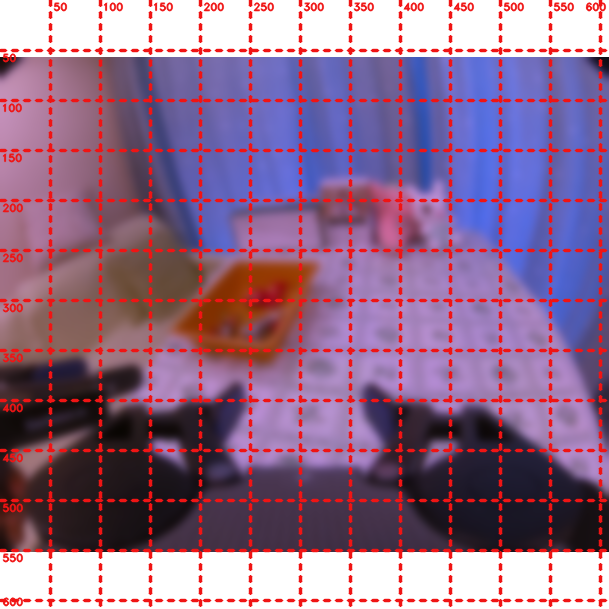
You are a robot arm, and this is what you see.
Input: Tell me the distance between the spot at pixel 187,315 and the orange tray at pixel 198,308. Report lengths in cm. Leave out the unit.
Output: 3.3
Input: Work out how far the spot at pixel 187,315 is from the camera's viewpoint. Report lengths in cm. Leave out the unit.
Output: 51.2
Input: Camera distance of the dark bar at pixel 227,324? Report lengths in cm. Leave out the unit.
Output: 53.6
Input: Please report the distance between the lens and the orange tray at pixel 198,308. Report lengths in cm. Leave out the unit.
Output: 53.8
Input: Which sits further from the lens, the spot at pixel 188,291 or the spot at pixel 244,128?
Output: spot at pixel 188,291
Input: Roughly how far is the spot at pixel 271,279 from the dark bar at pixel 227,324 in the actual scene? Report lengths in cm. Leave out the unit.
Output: 16.8
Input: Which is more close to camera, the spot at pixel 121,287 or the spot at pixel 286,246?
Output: spot at pixel 286,246
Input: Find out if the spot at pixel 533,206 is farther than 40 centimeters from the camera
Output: Yes.
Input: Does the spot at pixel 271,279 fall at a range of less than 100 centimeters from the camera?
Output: Yes.
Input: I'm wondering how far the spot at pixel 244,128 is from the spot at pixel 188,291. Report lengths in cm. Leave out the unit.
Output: 82.3
